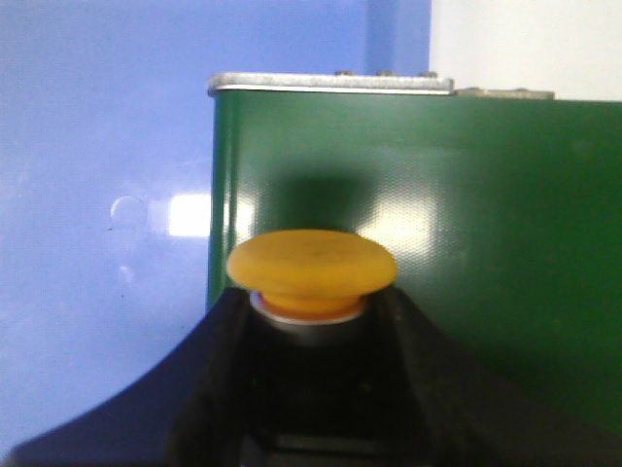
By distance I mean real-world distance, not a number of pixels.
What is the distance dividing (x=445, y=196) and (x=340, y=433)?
3.03 inches

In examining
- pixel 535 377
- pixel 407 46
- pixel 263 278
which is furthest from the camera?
pixel 407 46

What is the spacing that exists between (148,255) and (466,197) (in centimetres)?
14.2

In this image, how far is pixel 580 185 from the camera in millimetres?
146

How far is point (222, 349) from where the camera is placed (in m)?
0.086

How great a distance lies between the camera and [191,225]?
0.217 metres

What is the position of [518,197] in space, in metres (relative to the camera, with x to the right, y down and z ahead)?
(0.063, -0.005, 0.147)

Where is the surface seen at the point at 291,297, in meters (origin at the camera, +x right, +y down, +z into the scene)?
(-0.005, 0.018, 0.105)

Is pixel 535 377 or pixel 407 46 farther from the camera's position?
pixel 407 46

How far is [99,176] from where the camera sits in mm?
219

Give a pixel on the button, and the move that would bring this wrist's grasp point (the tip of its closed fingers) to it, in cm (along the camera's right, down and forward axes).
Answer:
(311,266), offset (0.0, -2.1, -0.6)

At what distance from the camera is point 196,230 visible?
217mm

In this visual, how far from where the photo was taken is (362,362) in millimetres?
79

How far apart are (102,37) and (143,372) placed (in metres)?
0.152

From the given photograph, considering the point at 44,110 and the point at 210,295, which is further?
the point at 44,110

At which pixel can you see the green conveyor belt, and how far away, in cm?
[466,244], 14.8 cm

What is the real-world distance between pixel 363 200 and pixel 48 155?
156 millimetres

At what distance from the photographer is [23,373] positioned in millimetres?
220

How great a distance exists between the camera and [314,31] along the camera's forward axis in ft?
0.707
